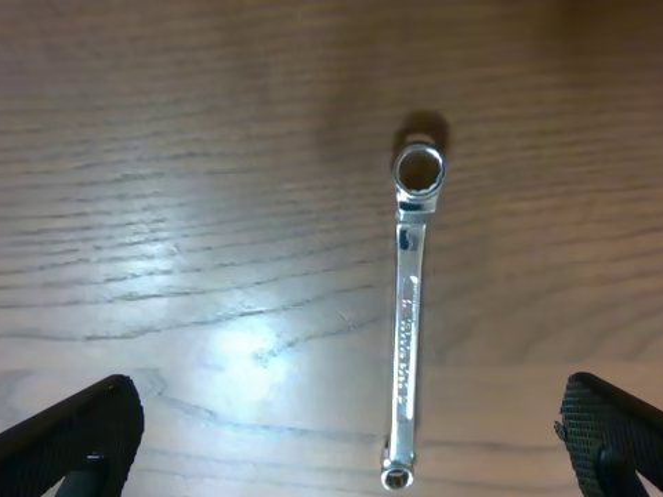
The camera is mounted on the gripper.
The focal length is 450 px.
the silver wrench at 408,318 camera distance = 18.2 centimetres.
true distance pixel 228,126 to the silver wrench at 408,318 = 10.1 centimetres.
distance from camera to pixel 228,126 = 15.5 centimetres.
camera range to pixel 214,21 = 14.2 centimetres.
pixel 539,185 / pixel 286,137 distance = 9.3 centimetres.
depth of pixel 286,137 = 15.6 centimetres.
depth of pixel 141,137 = 15.7 centimetres.
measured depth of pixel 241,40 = 14.4 centimetres.
